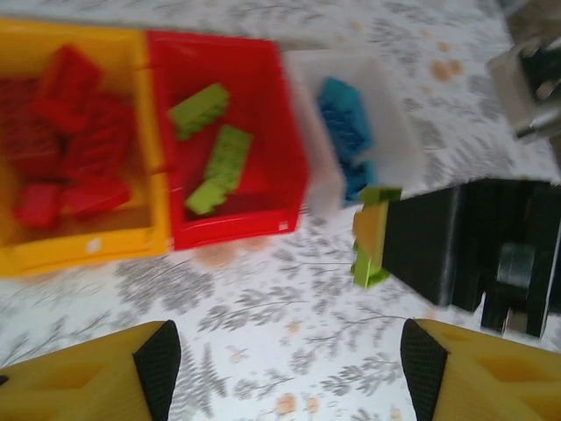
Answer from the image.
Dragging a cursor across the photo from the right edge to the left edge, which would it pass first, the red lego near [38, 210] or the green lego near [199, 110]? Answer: The green lego.
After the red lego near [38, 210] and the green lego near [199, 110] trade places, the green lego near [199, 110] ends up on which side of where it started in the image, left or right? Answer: Left.
